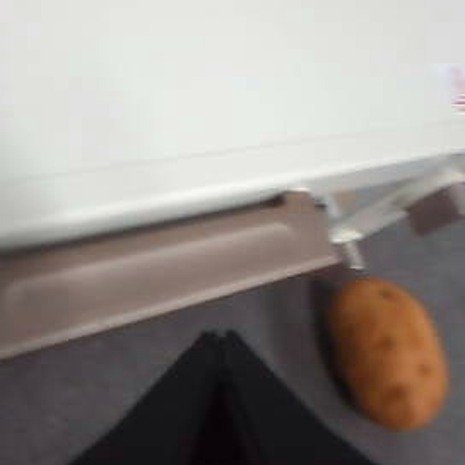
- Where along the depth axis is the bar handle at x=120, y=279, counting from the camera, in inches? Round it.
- 8in
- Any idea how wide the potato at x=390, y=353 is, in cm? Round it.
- 7cm
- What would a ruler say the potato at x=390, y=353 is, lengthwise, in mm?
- 93mm
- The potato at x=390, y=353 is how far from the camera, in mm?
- 450mm
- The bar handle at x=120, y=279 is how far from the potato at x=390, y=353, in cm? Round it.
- 28cm
